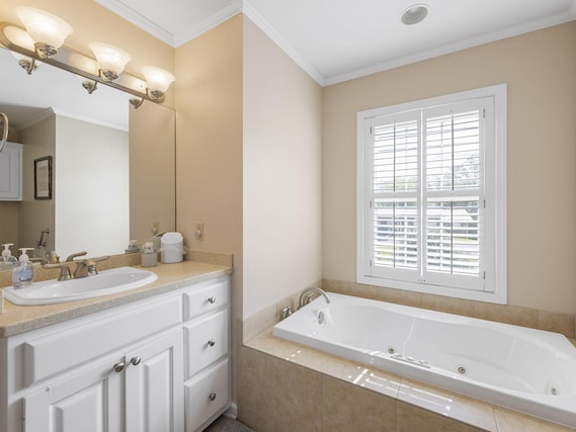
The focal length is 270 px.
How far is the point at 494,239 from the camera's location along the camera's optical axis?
6.15 feet

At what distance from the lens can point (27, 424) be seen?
955mm

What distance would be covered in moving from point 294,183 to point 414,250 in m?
1.13

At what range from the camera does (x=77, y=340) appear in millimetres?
1070

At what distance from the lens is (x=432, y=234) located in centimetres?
208

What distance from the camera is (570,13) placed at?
5.30 feet

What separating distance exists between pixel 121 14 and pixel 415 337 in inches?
116

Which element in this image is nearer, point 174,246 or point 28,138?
point 28,138

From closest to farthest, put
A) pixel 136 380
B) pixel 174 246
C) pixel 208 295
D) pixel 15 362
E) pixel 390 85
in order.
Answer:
pixel 15 362 → pixel 136 380 → pixel 208 295 → pixel 174 246 → pixel 390 85

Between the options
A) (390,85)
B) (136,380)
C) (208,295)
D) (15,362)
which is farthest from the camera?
(390,85)

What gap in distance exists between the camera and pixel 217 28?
181 cm

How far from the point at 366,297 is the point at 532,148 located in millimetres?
1655

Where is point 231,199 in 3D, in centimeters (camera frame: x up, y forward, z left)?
(10, 174, 36)

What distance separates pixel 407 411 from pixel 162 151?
2115 millimetres

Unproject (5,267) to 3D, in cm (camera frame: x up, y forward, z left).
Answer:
(-25, 134, 134)

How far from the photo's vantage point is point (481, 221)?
1916 millimetres

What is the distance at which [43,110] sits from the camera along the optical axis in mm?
1467

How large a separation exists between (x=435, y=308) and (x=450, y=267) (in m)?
0.35

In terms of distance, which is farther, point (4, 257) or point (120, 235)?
point (120, 235)

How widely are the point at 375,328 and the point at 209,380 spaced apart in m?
1.27

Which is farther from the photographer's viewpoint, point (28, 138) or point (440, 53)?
point (440, 53)

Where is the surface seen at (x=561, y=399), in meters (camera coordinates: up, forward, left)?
(-0.78, 1.09, -1.16)

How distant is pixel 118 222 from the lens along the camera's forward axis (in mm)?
1785
